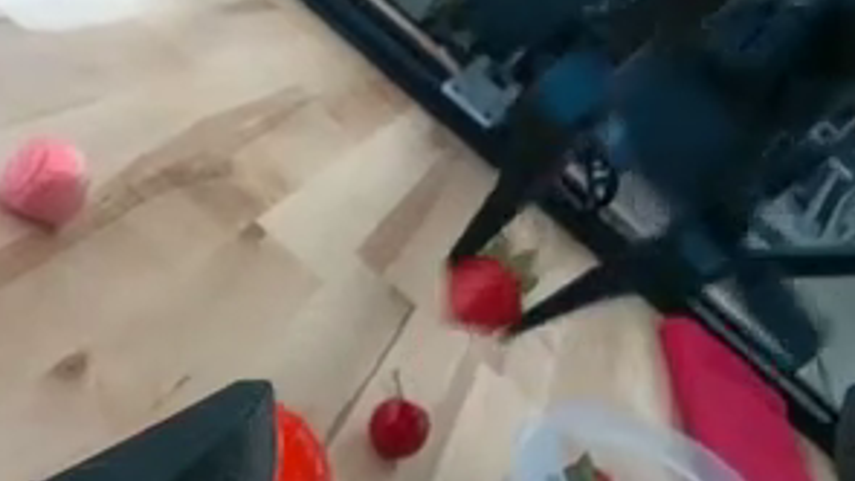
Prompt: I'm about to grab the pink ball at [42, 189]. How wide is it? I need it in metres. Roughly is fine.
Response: 0.03 metres

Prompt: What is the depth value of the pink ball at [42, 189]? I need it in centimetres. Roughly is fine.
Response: 36 centimetres

